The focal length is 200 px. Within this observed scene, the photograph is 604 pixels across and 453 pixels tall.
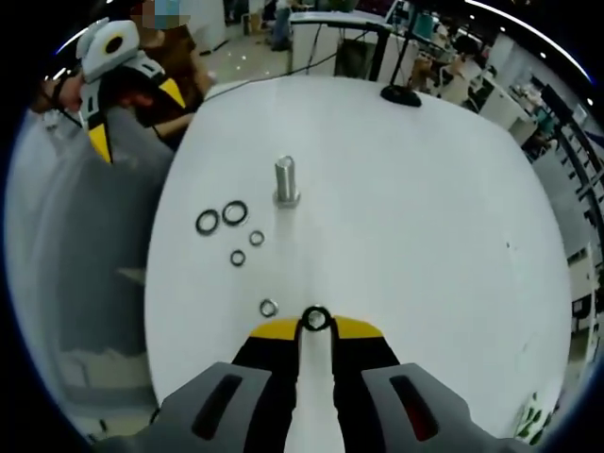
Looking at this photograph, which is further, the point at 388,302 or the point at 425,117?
the point at 425,117

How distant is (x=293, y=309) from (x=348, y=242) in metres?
0.096

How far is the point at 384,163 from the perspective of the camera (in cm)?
28.0

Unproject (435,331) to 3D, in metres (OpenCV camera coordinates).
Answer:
(0.151, 0.121, 0.183)

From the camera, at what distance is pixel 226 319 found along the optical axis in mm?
183

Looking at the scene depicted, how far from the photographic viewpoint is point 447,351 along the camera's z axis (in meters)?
0.172

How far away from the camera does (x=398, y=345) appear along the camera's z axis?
17.8 centimetres

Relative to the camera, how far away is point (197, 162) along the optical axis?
0.877ft

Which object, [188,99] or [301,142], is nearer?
[301,142]

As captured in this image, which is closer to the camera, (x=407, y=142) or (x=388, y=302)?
(x=388, y=302)

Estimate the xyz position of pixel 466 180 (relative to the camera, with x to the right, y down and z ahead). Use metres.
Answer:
(0.299, -0.095, 0.286)

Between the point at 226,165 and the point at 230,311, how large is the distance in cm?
20.0

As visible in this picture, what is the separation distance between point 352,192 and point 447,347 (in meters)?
0.242

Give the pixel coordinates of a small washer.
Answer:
(316,319)

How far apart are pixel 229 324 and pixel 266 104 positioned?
381 mm

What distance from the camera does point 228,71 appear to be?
2.053m

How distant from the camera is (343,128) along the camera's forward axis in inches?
12.12

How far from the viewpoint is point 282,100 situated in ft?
1.119
